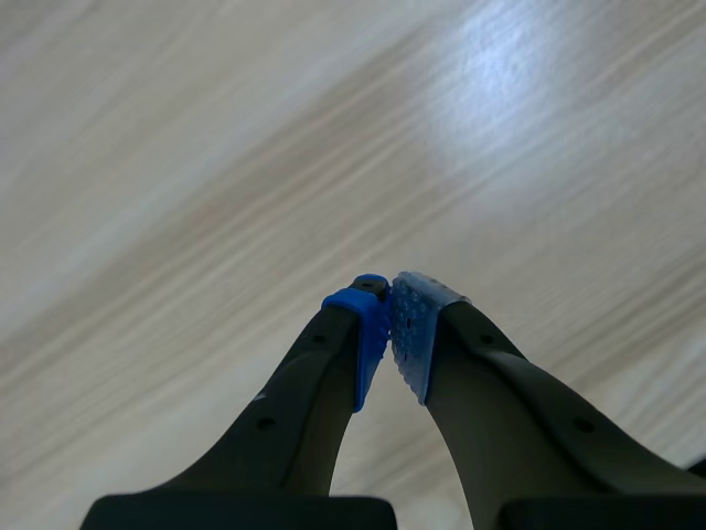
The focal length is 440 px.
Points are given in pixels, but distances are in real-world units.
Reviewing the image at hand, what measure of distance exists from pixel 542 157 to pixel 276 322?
129mm

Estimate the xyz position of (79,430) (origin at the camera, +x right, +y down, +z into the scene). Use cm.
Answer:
(-13.0, 7.3, 20.2)

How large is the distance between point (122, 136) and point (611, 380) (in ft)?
0.810

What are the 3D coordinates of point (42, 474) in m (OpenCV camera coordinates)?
(-0.148, 0.095, 0.203)

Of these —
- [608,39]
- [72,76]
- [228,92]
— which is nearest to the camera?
[608,39]

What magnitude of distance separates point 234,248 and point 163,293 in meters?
0.040

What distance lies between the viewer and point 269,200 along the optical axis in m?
0.196

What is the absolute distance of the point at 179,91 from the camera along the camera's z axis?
0.710 feet

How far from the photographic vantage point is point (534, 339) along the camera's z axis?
0.163m

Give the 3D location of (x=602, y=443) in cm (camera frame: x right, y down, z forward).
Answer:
(3.6, 2.5, 6.3)

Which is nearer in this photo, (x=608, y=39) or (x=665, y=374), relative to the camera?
(x=665, y=374)

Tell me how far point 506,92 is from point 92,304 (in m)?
0.214

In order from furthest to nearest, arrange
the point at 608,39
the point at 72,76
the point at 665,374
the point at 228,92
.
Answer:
the point at 72,76, the point at 228,92, the point at 608,39, the point at 665,374

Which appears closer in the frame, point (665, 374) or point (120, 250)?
point (665, 374)

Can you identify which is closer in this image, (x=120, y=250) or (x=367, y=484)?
(x=367, y=484)

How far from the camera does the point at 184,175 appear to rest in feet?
0.684

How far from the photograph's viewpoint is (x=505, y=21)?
183 millimetres

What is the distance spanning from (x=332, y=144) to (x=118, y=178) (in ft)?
0.369

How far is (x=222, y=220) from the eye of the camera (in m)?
0.201

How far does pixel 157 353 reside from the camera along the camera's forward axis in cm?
19.8

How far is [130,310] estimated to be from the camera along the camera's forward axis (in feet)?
0.672

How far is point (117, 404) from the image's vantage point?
0.654 feet

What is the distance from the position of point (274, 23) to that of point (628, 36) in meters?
0.155
